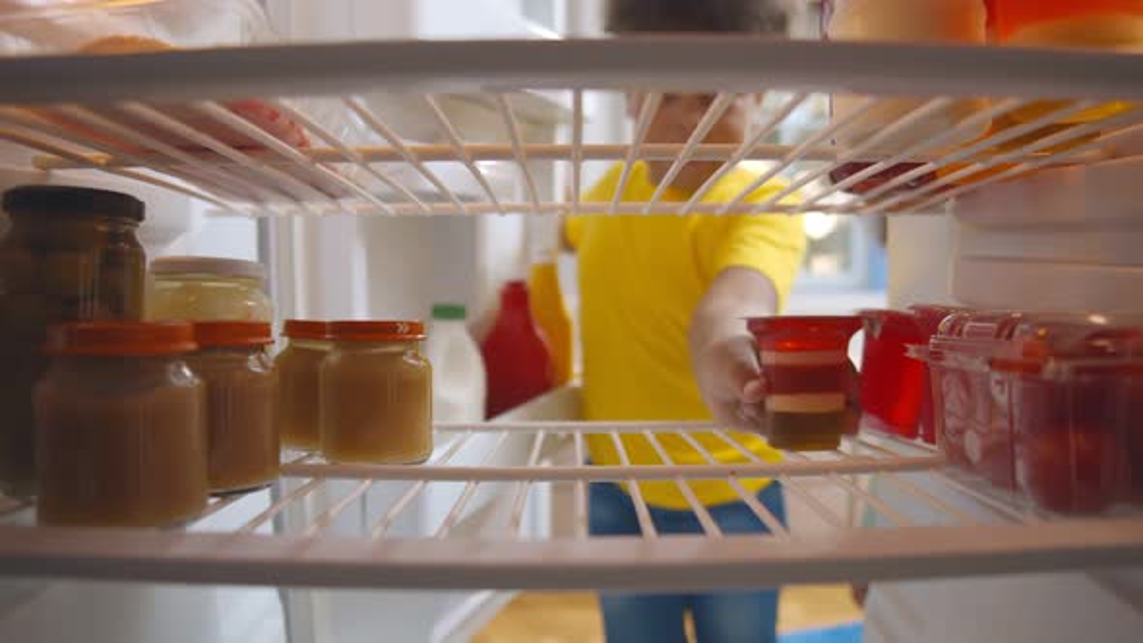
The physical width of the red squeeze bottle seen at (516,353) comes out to three inches.
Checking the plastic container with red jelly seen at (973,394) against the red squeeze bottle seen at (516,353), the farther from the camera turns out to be the red squeeze bottle.
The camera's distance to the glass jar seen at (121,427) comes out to twelve inches.
